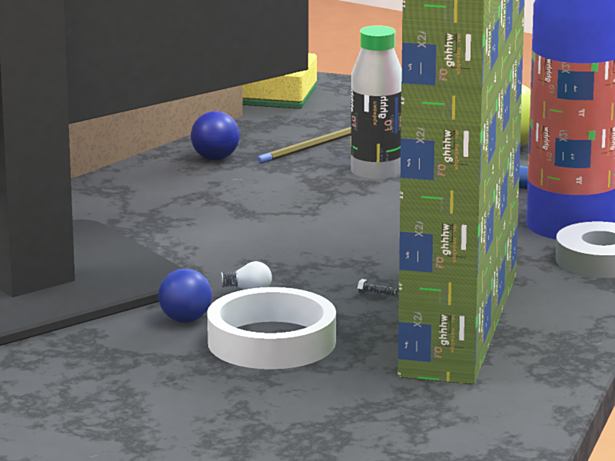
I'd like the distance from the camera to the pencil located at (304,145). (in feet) 7.2ft
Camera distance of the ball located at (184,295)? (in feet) 6.0ft
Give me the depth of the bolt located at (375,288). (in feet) 6.2ft
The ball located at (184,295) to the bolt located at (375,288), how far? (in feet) 0.5ft
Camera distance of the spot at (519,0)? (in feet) 6.0ft
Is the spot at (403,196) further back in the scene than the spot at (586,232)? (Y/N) N
